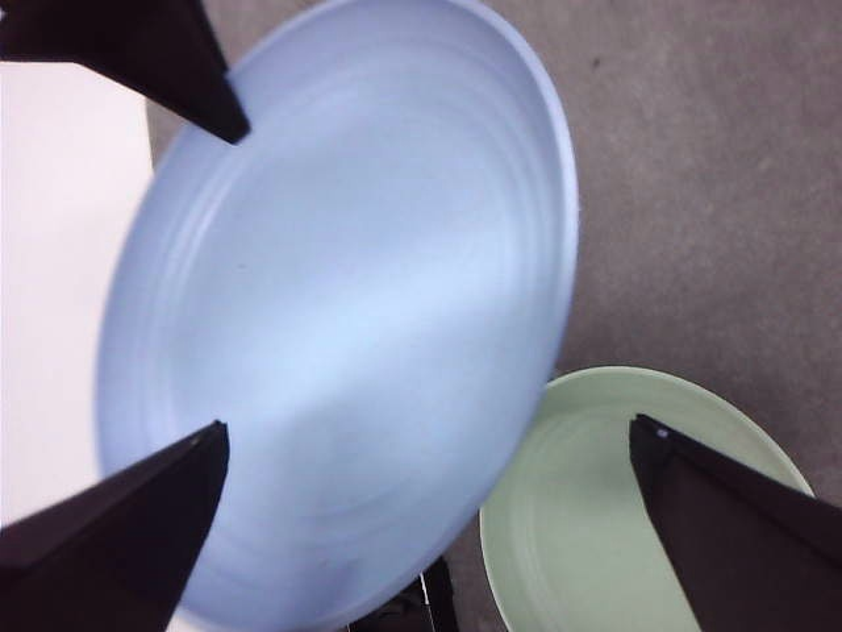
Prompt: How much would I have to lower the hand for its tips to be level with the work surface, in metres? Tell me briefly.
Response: The fingertips are 0.23 metres off the work surface.

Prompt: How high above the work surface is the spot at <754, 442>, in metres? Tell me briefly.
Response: Measured up from the work surface, the spot at <754, 442> is at 0.02 metres.

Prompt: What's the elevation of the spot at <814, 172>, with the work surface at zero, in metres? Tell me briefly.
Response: Relative to the work surface, the height of the spot at <814, 172> is 0.00 metres.

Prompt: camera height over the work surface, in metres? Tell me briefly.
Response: The lens's height over the work surface is 0.33 metres.

